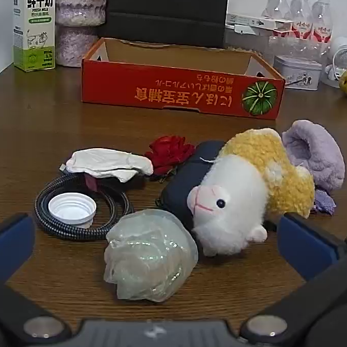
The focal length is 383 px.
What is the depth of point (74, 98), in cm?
63.1
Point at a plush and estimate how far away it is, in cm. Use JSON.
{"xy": [243, 188], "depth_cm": 28.0}
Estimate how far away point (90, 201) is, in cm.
32.4
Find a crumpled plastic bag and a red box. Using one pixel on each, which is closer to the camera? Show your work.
Crumpled plastic bag: pixel (151, 257), depth ≈ 22.0 cm
Red box: pixel (184, 88), depth ≈ 59.9 cm
Compare the depths: 22.0 < 59.9
Answer: crumpled plastic bag
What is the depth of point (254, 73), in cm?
76.4
